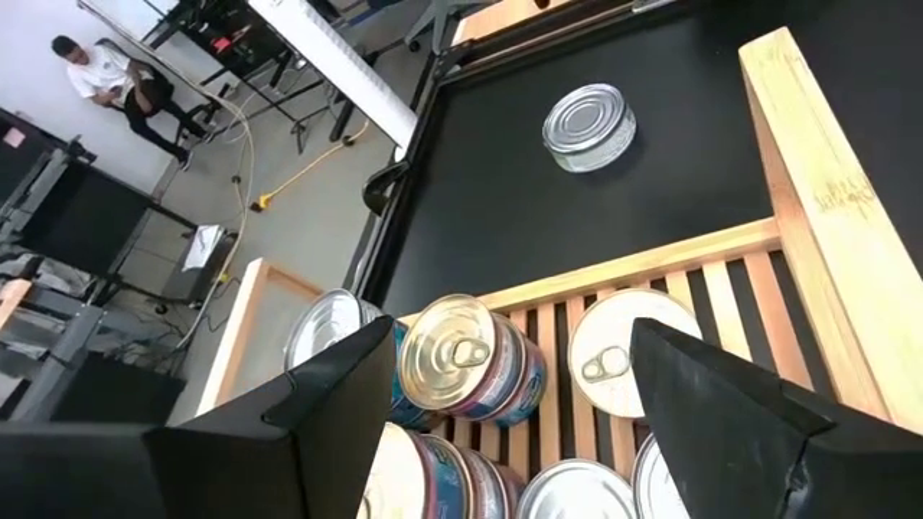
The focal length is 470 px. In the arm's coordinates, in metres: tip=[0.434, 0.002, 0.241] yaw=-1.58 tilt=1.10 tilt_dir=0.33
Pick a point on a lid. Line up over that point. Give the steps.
Lid: at (579, 490)
Where the gripper would land: (711, 505)
Error right in the picture ≈ -0.058 m
Error up in the picture ≈ 0.005 m
Picture right, in the arm's axes = (cos(yaw), sin(yaw)) = (cos(-1.58), sin(-1.58)) = (-0.009, -1.000)
Picture up, in the arm's axes = (-sin(yaw), cos(yaw)) = (1.000, -0.009)
Move = error right × picture right + error up × picture up = -0.058 × (-0.009, -1.000) + 0.005 × (1.000, -0.009) = (0.006, 0.058) m
Goal = tip + move = (0.434, 0.002) + (0.006, 0.058) = (0.440, 0.060) m
Distance to move = √(0.006² + 0.058²) = 0.058 m
Lined up to begin with (within 0.02 m)? 0.058 ≥ 0.02, so no
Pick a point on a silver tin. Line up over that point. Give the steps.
Silver tin: at (661, 492)
Where the gripper would land: (711, 505)
Error right in the picture ≈ -0.012 m
Error up in the picture ≈ -0.002 m
Picture right, in the arm's axes = (cos(yaw), sin(yaw)) = (cos(-1.58), sin(-1.58)) = (-0.009, -1.000)
Picture up, in the arm's axes = (-sin(yaw), cos(yaw)) = (1.000, -0.009)
Move = error right × picture right + error up × picture up = -0.012 × (-0.009, -1.000) + (-0.002) × (1.000, -0.009) = (-0.002, 0.012) m
Goal = tip + move = (0.434, 0.002) + (-0.002, 0.012) = (0.432, 0.014) m
Distance to move = √((-0.002)² + 0.012²) = 0.012 m
Lined up to begin with (within 0.02 m)? 0.012 < 0.02, so yes
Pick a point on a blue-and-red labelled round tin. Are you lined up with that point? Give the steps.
Blue-and-red labelled round tin: at (447, 482)
Where the gripper would land: (711, 505)
Error right in the picture ≈ -0.114 m
Error up in the picture ≈ 0.008 m
Picture right, in the arm's axes = (cos(yaw), sin(yaw)) = (cos(-1.58), sin(-1.58)) = (-0.009, -1.000)
Picture up, in the arm's axes = (-sin(yaw), cos(yaw)) = (1.000, -0.009)
Move = error right × picture right + error up × picture up = -0.114 × (-0.009, -1.000) + 0.008 × (1.000, -0.009) = (0.009, 0.114) m
Goal = tip + move = (0.434, 0.002) + (0.009, 0.114) = (0.443, 0.116) m
Distance to move = √(0.009² + 0.114²) = 0.114 m
Lined up (within 0.02 m)? 0.114 ≥ 0.02, so no
